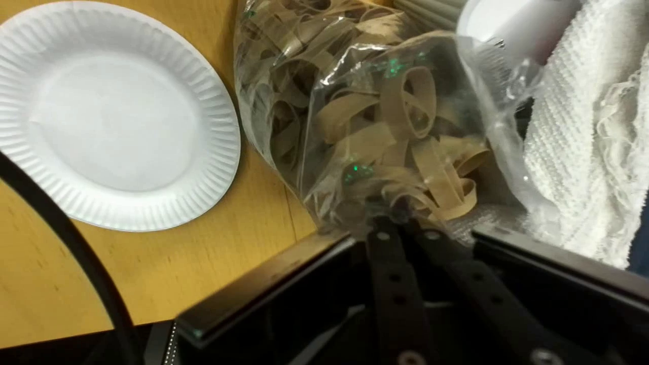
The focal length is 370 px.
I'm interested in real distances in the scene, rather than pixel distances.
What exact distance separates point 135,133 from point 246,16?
0.16 meters

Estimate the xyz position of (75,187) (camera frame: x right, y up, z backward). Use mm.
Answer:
(-250, -5, -375)

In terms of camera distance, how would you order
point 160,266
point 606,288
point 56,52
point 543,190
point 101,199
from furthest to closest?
1. point 160,266
2. point 101,199
3. point 56,52
4. point 543,190
5. point 606,288

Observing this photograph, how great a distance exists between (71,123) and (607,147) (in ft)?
1.44

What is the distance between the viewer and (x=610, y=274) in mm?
99

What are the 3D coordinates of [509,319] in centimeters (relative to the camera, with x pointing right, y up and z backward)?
(3.9, -2.9, -7.8)

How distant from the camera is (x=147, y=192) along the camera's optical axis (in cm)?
39.1

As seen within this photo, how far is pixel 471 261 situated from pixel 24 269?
0.52 meters

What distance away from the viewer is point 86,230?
41.4 centimetres

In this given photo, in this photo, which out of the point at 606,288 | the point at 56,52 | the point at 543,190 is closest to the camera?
the point at 606,288

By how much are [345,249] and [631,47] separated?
28.2cm

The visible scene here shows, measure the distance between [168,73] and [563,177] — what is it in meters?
0.32

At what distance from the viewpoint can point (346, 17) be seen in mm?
218

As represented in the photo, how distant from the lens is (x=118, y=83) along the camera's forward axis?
328mm

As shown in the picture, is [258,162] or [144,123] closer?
[144,123]

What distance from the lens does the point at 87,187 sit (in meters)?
0.38

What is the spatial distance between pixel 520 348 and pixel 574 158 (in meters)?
0.22

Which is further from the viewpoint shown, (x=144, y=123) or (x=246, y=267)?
(x=246, y=267)

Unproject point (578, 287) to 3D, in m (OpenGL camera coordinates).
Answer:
(0.067, -0.028, -0.098)

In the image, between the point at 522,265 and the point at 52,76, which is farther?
the point at 52,76

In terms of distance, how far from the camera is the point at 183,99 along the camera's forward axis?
0.34m

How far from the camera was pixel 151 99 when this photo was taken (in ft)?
1.11

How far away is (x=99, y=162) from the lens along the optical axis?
36.5cm
